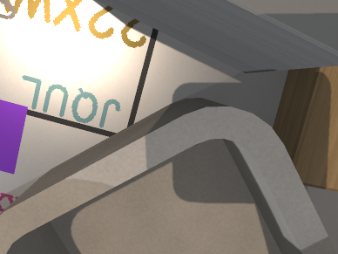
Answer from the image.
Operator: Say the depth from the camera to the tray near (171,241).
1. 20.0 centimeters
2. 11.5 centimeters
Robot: 2
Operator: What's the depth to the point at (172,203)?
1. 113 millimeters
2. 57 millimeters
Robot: 1
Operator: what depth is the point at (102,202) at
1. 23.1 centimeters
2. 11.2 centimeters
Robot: 2
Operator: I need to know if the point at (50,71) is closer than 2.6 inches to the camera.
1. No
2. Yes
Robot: 1
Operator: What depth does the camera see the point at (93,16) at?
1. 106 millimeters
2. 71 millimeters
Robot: 1
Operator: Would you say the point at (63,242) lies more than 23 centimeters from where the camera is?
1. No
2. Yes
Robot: 1
